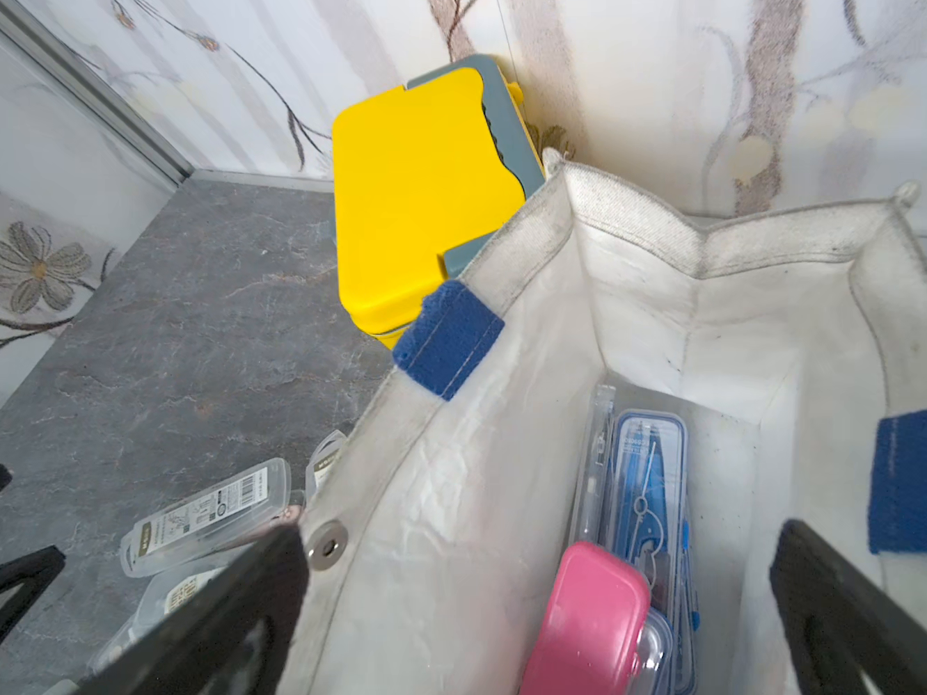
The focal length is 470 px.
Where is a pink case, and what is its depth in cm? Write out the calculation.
Position in the image: (590, 629)
Opposite edges: (541, 627), (637, 659)
Apparent size = √((637 − 541)² + (659 − 627)²) = 101 px
Real size ≈ 5.2 cm
Distance from the camera = focal length × real size / apparent size = 470 × 5.2 / 101 = 24.2 cm
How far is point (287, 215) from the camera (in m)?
0.63
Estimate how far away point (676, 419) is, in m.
0.34
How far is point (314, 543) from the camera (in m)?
0.15
